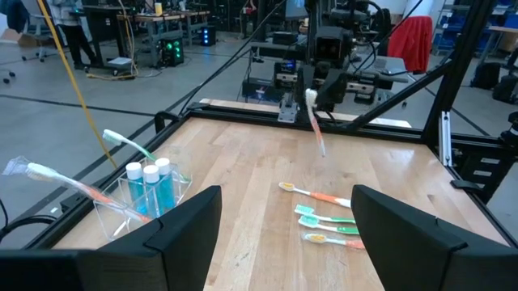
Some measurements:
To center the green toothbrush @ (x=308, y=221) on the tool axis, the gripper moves 7.2 centimetres right and 22.2 centimetres down.
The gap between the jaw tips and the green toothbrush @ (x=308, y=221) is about 37.2 centimetres.
